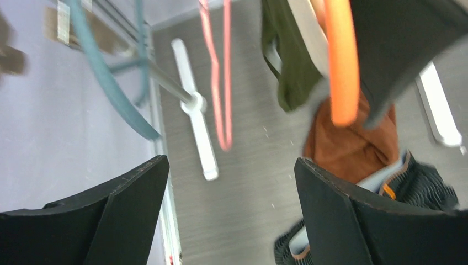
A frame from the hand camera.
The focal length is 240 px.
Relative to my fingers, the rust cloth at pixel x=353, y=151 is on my right.
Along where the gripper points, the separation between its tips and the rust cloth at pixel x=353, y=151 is 184 mm.
